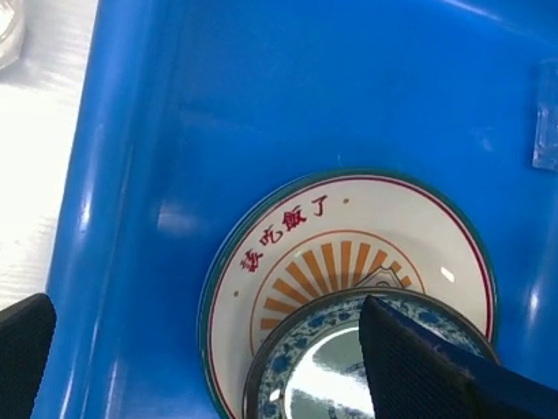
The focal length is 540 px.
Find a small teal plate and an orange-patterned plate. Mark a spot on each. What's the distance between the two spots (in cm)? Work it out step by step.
Small teal plate: at (309, 407), depth ≈ 32.1 cm
Orange-patterned plate: at (332, 232), depth ≈ 33.7 cm
Offset across the image ≈ 10.7 cm
Depth offset = 33.7 − 32.1 = 1.6 cm
Distance = √(offset across the image² + depth offset²) = √(10.7² + 1.6²) = 10.8 cm
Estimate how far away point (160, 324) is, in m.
0.340
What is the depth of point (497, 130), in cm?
38.3
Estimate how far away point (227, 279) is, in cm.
31.4
